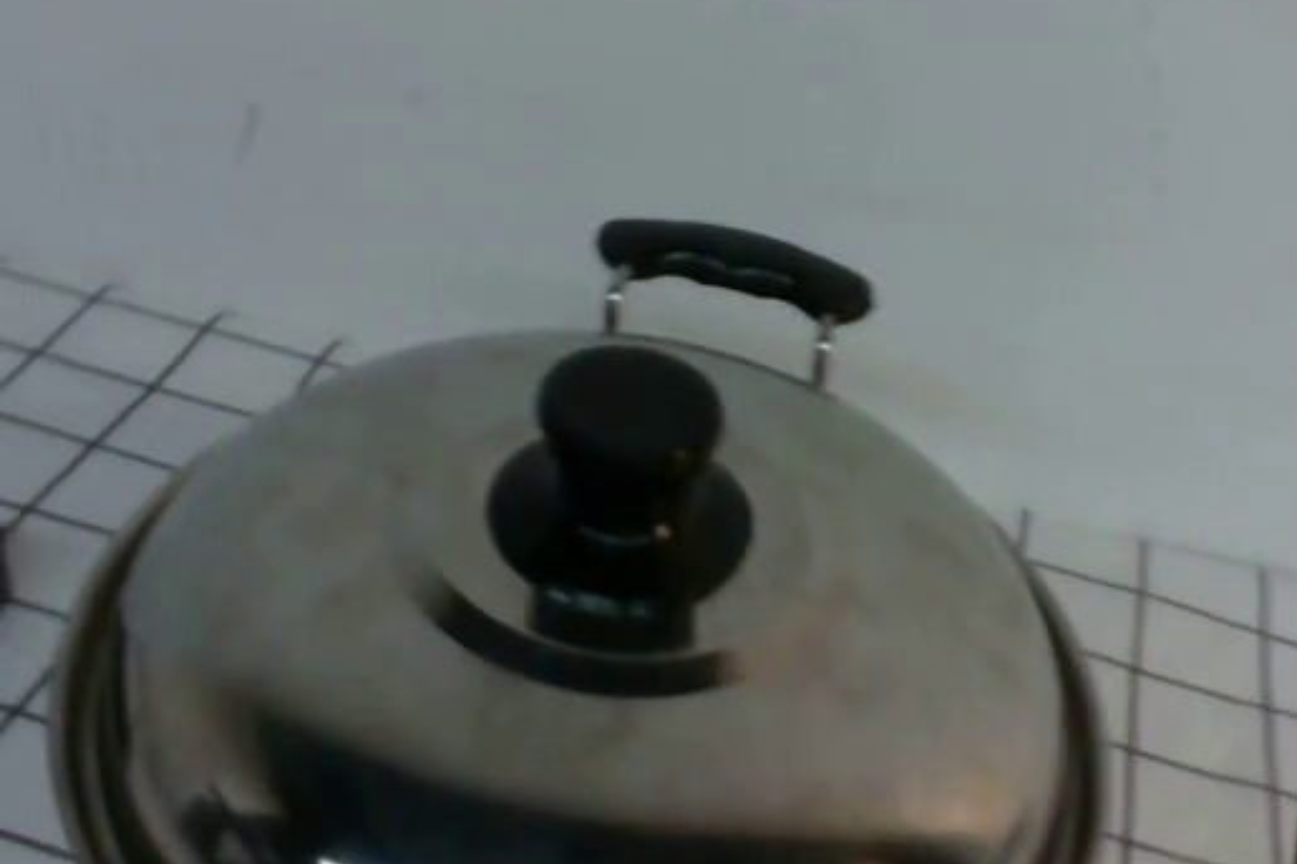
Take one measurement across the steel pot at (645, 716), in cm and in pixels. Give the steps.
Actual span ≈ 22.8 cm
Edges: (69, 636), (1069, 636)
Span in pixels = 1069 − 69 = 1000 px
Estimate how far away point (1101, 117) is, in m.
0.490
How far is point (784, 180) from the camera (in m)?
0.527
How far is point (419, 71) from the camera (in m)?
0.530
